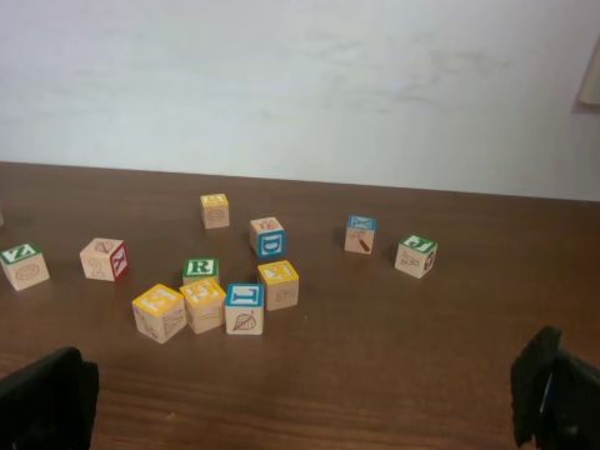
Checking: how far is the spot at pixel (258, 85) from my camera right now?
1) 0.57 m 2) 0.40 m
1

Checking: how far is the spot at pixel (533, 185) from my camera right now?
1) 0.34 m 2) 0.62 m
2

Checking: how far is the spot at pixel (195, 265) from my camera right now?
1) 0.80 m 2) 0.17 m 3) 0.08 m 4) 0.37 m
4

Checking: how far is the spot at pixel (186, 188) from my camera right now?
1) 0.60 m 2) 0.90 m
1

